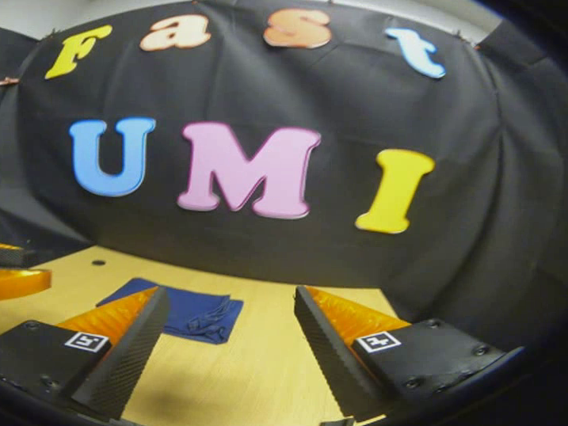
depth reading for the spot at (295, 155) (inches)	24.2
the spot at (292, 264) z distance from camera (inches)	28.6
Euclidean distance the spot at (292, 264) to the spot at (295, 155) (inches)	13.6
